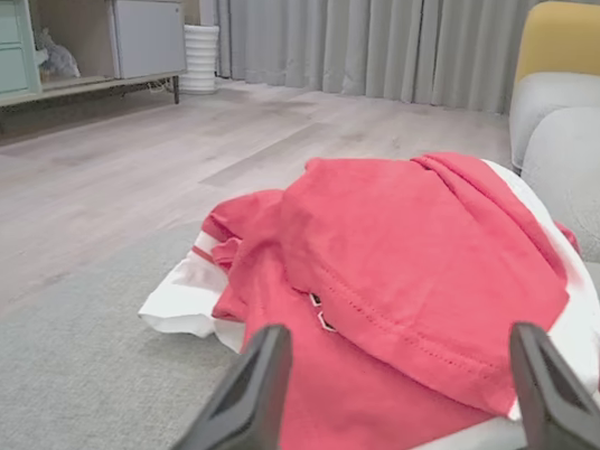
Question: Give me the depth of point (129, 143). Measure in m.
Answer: 2.185 m, roughly.

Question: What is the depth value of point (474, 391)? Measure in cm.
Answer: Point (474, 391) sits about 18.2 cm away.

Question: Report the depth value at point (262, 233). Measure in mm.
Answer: Maybe 258 mm.

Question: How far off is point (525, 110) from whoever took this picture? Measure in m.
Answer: Roughly 1.845 m.

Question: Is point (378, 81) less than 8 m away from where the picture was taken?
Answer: yep

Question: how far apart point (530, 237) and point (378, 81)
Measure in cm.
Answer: That's roughly 353.4 cm.

